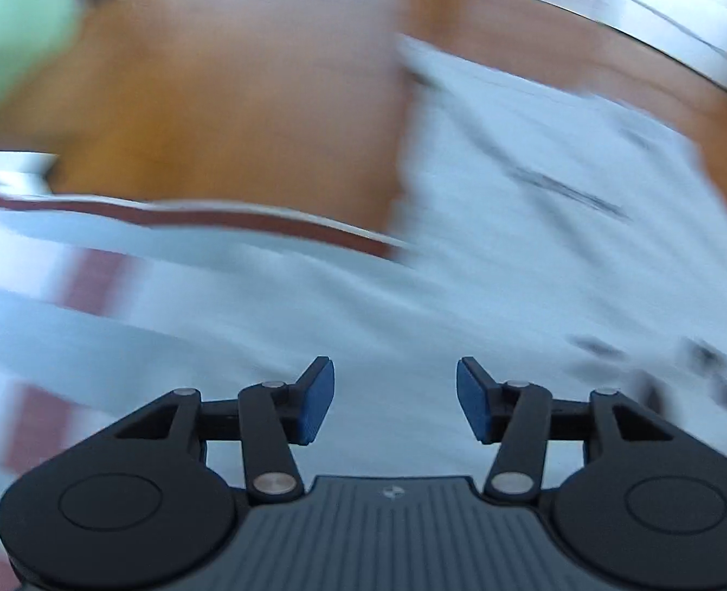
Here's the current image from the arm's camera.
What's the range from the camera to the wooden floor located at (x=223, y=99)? 38.0 cm.
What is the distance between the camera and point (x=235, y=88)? 39.1 cm.
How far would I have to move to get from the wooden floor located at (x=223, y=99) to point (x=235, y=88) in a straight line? 2.3 cm.
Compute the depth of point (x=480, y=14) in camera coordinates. 57.6 cm.
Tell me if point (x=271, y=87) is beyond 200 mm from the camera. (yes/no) Yes.
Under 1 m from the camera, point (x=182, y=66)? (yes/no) Yes.
